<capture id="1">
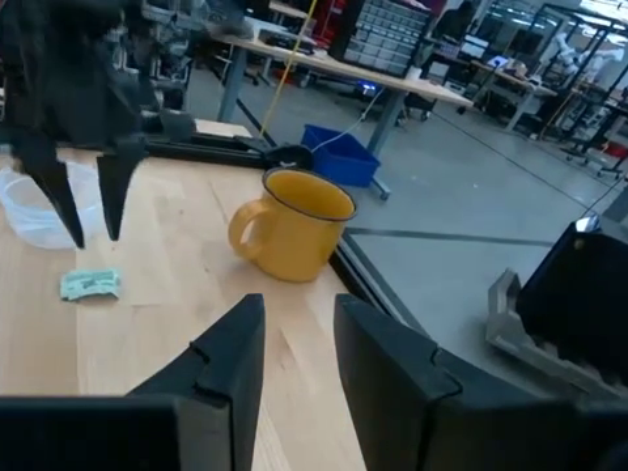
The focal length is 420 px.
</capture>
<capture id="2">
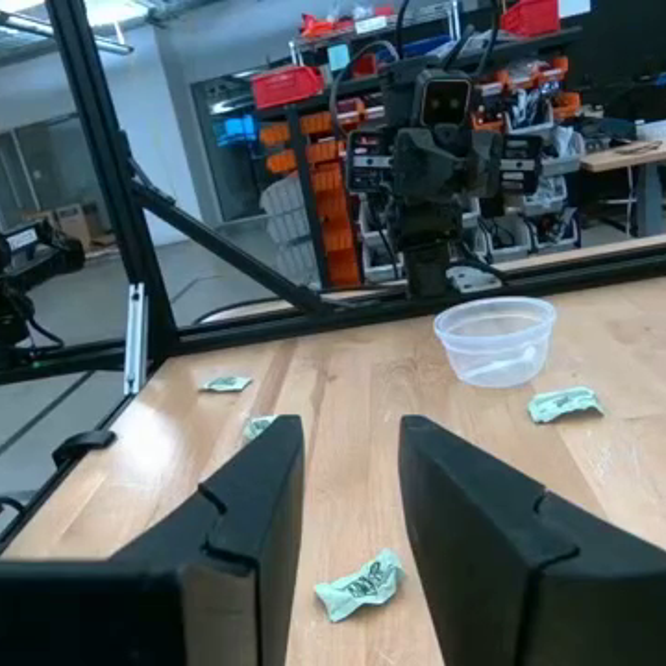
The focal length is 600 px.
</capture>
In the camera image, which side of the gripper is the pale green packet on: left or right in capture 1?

left

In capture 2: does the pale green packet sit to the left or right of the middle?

right

